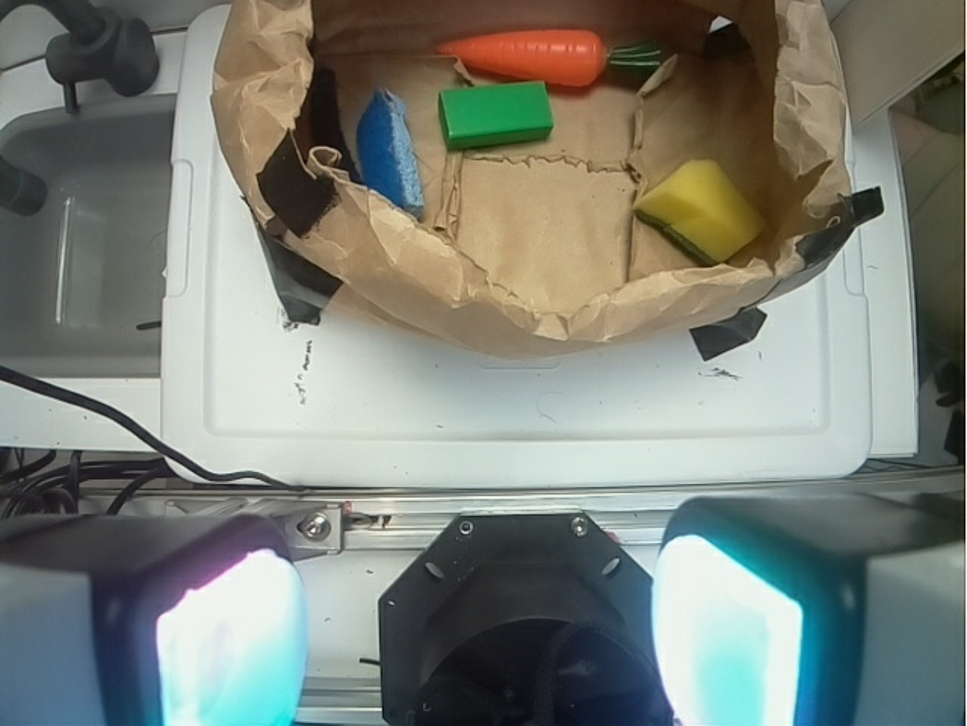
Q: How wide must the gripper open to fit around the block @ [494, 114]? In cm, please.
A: That'd be about 3.3 cm.
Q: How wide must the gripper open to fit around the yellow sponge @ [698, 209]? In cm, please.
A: That'd be about 4.1 cm.
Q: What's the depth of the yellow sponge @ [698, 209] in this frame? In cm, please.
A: Somewhere near 25.0 cm.
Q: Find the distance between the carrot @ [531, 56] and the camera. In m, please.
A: Somewhere near 0.270 m.
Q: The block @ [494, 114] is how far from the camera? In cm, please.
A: Approximately 27.2 cm.
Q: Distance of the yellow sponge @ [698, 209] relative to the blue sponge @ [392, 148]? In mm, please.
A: It's about 161 mm.
